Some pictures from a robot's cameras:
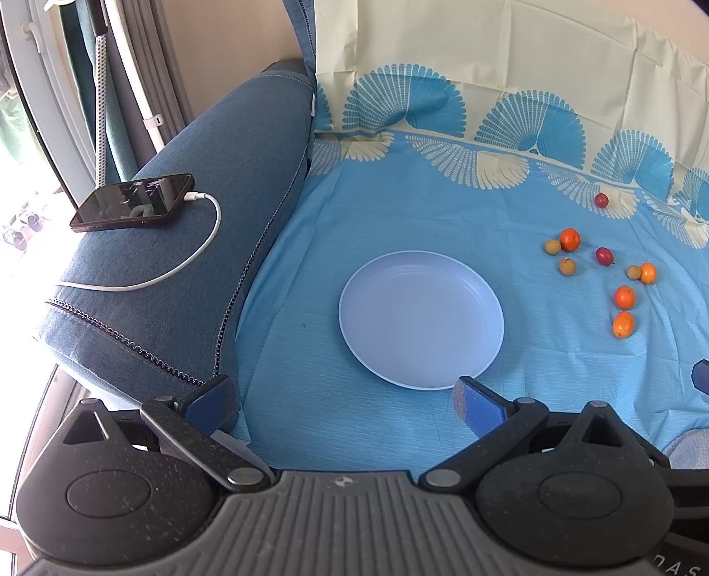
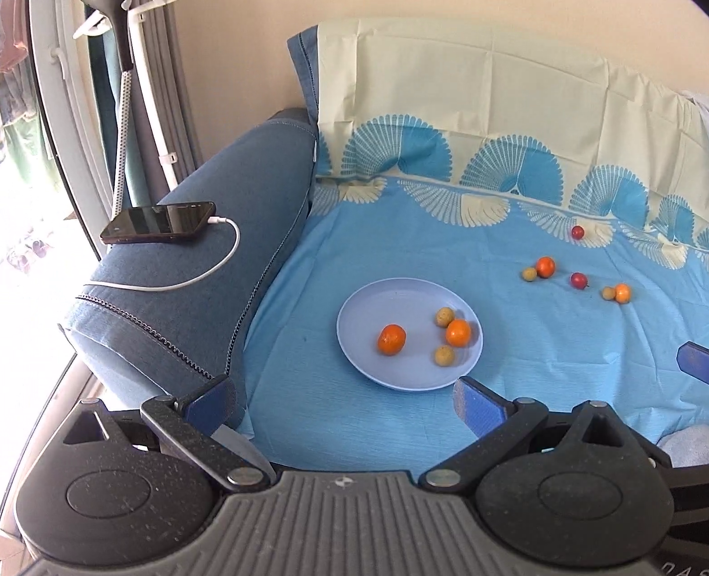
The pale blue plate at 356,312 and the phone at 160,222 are 0.292 m apart.
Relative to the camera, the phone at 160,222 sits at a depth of 0.368 m.
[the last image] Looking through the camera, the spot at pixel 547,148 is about 0.658 m away.
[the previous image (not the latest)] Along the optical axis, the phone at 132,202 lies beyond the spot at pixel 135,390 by 0.072 m.
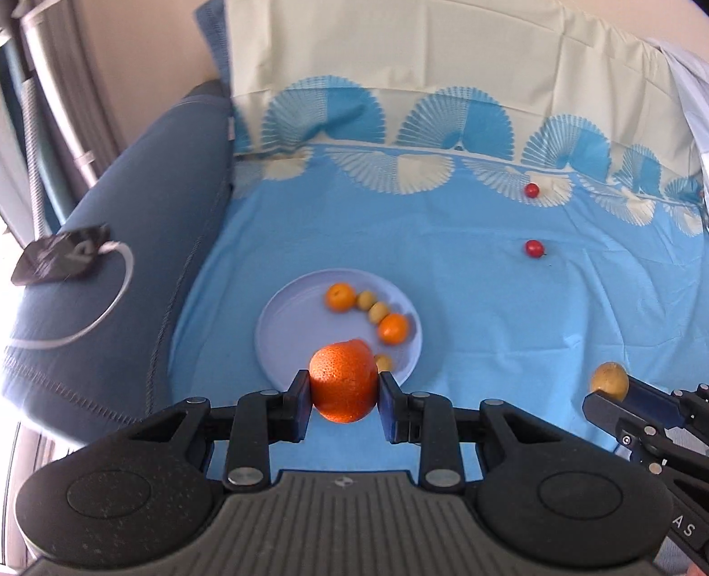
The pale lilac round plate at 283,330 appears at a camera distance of 0.408 m.
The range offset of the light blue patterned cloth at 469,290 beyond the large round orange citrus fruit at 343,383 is 0.338 m.
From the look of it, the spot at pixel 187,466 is 0.056 m from the camera.
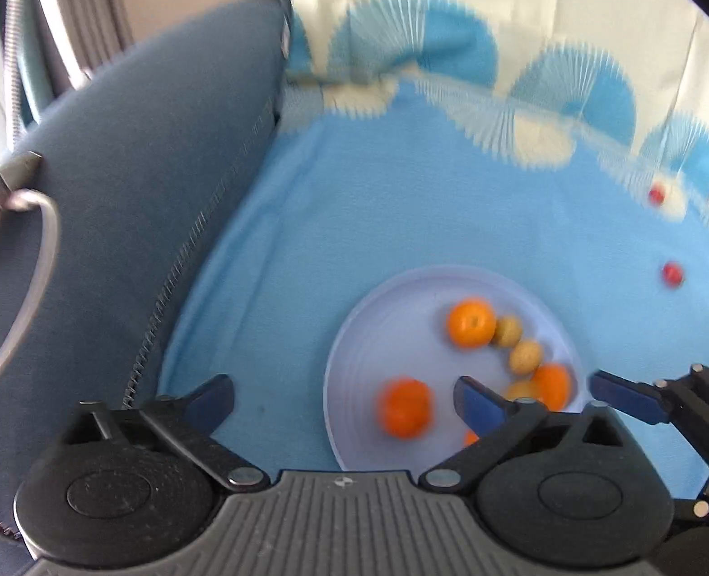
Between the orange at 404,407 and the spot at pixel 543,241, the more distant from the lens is the spot at pixel 543,241.
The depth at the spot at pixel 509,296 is 0.249 m.
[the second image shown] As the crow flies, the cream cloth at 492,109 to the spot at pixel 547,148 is 0.165 m.
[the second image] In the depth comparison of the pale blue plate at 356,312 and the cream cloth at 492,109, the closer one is the pale blue plate.
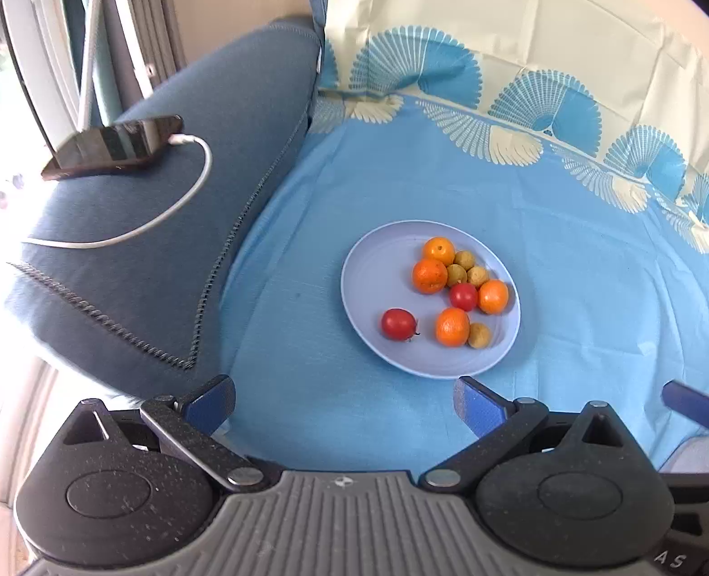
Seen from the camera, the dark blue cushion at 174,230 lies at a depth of 0.245 m.
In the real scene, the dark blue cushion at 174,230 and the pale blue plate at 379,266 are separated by 0.214 m, point to point.
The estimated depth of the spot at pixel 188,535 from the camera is 0.039 m.
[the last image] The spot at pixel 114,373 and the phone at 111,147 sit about 0.203 m from each other.
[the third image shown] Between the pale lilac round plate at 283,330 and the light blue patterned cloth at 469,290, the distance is 0.264 m.
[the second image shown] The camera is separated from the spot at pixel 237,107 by 0.894 m.
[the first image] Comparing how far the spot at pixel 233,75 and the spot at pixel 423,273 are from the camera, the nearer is the spot at pixel 423,273.
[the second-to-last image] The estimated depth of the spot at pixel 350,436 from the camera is 0.193 m.
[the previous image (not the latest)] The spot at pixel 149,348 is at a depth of 0.200 m.
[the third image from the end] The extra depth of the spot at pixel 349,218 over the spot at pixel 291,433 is 0.453 m.
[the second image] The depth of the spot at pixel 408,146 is 0.706 m.
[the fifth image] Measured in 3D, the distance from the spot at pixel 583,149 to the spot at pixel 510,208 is 0.345 m.
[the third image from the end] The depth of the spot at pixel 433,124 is 0.636 m.
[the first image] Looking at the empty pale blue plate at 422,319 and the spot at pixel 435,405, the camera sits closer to the spot at pixel 435,405.
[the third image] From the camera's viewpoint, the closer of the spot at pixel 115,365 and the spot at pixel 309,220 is the spot at pixel 115,365.
